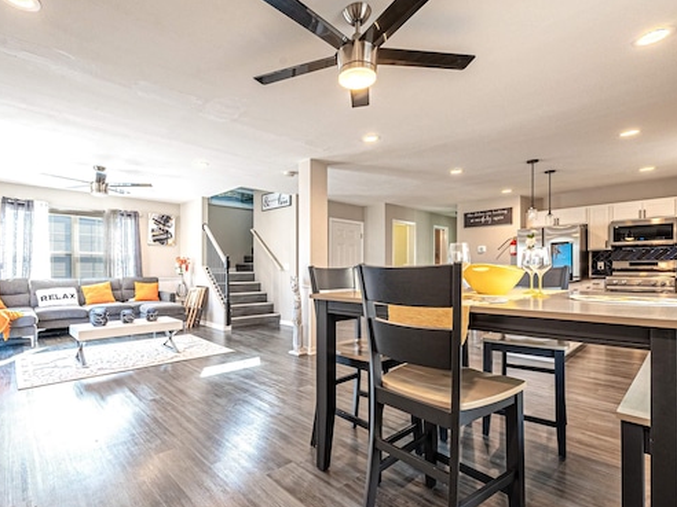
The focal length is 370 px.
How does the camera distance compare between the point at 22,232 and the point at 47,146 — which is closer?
the point at 47,146

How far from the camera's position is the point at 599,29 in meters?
2.24

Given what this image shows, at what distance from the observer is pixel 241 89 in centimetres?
281

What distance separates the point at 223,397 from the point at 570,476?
94.7 inches

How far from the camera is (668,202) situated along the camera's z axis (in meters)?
5.80

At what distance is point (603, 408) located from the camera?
2.86 metres

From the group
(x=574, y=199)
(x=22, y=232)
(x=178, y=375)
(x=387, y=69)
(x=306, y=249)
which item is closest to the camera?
(x=387, y=69)

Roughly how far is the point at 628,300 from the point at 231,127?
3.28 meters

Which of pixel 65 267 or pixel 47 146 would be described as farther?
pixel 65 267

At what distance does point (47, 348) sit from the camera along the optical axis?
469 cm

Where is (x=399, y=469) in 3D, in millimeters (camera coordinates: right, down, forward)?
(332, 1200, 2010)

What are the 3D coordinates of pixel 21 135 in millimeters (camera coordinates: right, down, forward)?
(-3288, -1221, 3615)

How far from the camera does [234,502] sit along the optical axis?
5.39 feet

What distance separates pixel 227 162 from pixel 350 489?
13.5 feet

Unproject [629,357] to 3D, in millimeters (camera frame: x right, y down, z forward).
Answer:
(3321, 1214, 4426)

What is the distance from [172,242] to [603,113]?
287 inches

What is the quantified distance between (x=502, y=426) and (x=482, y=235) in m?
5.66

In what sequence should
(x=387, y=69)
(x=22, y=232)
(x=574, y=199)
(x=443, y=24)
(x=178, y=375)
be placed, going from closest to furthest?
(x=443, y=24)
(x=387, y=69)
(x=178, y=375)
(x=22, y=232)
(x=574, y=199)

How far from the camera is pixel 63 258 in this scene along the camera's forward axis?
6386mm

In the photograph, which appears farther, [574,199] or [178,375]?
[574,199]

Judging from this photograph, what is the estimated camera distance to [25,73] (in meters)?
2.45

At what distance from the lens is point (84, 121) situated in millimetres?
3315

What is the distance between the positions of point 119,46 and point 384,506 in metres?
2.94
